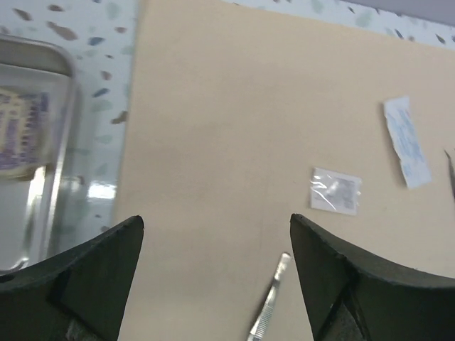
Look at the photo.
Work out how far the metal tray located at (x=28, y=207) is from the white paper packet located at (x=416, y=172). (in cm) 43.8
